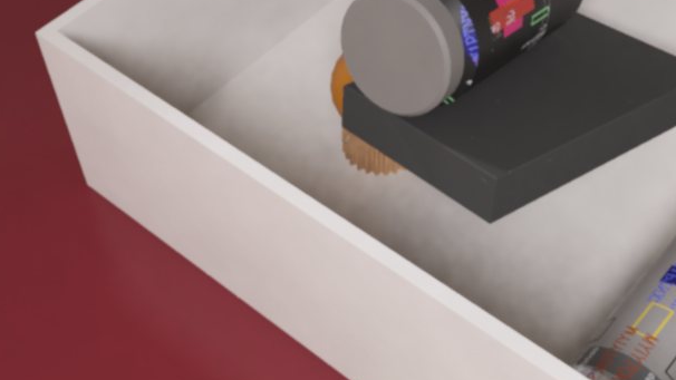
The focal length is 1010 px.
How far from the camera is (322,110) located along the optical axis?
2.076 feet

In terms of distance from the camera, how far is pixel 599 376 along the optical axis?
451 mm

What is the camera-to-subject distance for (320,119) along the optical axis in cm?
62.8

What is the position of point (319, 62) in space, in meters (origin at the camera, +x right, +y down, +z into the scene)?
(-0.012, -0.083, 0.661)

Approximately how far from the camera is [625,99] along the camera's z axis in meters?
0.498

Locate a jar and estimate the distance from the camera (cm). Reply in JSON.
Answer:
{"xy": [460, 16], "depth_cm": 44.6}

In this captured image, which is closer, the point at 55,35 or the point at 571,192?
the point at 55,35

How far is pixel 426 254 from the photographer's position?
22.04 inches

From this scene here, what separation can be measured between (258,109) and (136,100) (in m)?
0.163

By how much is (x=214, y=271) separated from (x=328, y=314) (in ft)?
0.306

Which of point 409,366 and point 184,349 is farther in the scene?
point 184,349

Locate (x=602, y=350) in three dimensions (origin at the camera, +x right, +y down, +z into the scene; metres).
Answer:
(0.121, 0.073, 0.463)

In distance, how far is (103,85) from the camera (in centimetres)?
49.4

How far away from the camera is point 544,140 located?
46.5 centimetres

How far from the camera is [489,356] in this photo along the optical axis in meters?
0.401

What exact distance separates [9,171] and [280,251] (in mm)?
226

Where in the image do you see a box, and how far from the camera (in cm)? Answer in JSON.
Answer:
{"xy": [538, 117], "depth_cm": 48.2}

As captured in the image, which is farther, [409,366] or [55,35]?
[55,35]

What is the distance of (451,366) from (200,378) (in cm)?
15.1
